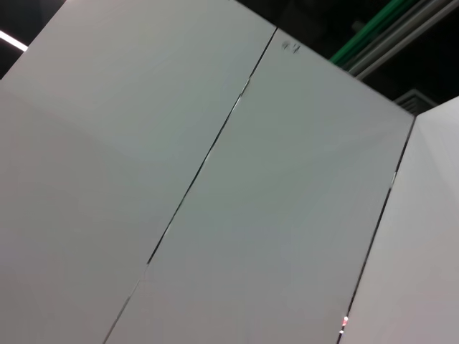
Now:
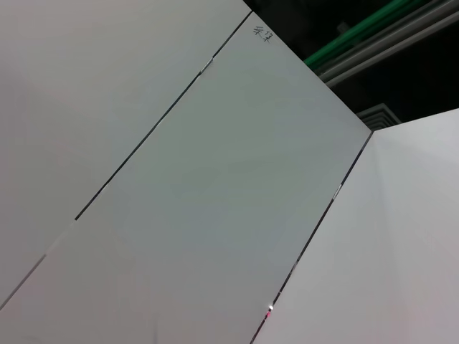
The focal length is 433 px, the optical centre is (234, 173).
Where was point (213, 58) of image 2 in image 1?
[250, 78]
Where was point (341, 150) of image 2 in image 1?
[388, 140]
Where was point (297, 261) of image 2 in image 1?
[367, 256]
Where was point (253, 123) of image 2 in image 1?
[298, 131]
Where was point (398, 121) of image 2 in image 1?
[432, 103]
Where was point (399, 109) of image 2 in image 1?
[431, 90]
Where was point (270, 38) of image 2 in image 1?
[298, 49]
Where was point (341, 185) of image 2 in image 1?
[396, 173]
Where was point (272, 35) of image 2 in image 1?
[300, 46]
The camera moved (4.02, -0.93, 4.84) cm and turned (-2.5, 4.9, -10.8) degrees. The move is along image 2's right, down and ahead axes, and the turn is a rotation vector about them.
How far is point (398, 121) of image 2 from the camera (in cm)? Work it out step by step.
Same point in image 1: (432, 103)
Lens distortion: small
With the camera's turn undone = (432, 103) rotated by (2.5, -4.9, 10.8) degrees = (401, 120)
Shift in x = 401 - 398 = 3 px, too small to triangulate
Depth by eye ≈ 313.2 cm
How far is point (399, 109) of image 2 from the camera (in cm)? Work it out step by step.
Same point in image 1: (431, 90)
Lens distortion: small
With the camera's turn undone = (431, 90) rotated by (2.5, -4.9, 10.8) degrees = (403, 108)
Shift in x = 403 - 399 = 4 px, too small to triangulate
Depth by eye ≈ 309.2 cm
